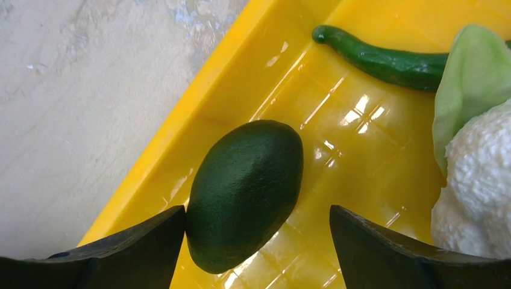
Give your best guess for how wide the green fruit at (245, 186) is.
0.054 metres
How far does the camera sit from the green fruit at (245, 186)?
0.123 metres
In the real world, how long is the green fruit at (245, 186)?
0.087 metres
